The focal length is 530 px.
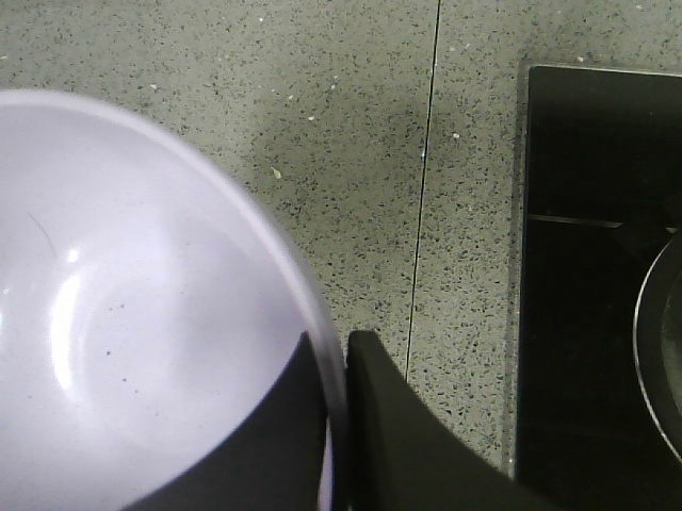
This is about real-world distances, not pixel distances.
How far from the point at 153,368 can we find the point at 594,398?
0.241 m

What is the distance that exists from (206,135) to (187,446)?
244 millimetres

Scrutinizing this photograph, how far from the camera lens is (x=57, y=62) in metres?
0.362

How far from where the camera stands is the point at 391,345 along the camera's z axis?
30.2 centimetres

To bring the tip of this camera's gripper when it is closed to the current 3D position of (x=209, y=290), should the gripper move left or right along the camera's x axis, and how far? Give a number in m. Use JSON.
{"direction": "left", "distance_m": 0.035}

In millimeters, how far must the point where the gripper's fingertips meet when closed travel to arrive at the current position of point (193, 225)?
53

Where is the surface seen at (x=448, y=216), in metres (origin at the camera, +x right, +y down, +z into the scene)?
(0.064, -0.014, 0.321)

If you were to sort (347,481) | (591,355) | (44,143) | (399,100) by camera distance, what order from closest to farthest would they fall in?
(347,481) → (44,143) → (591,355) → (399,100)

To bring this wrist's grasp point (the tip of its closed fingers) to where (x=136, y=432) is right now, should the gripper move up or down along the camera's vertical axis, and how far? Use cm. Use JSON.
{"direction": "down", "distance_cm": 2.1}

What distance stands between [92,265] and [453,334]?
209 millimetres

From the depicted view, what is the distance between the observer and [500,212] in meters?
0.321

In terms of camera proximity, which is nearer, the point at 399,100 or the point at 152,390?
the point at 152,390

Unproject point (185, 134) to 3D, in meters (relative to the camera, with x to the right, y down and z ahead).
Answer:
(-0.102, -0.068, 0.343)

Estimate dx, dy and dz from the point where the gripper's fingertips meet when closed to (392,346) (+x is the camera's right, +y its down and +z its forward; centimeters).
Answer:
(2.8, 3.1, 18.2)

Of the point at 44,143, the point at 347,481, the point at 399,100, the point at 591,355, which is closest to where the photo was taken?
the point at 347,481

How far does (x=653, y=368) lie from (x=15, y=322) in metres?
0.292

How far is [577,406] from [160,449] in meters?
0.231

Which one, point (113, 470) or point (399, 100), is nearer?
point (113, 470)

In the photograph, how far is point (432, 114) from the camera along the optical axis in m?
0.341

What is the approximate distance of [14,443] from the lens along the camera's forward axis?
0.460ft

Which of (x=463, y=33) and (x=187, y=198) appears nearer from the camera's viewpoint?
(x=187, y=198)

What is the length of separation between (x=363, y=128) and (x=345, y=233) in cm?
7.2

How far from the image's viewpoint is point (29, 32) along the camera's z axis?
0.370 m

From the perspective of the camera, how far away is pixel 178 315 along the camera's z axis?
142mm

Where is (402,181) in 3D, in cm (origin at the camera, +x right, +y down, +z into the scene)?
(3.7, -3.6, 32.9)

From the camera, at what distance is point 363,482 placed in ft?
0.260

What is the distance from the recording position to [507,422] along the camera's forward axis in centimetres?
28.8
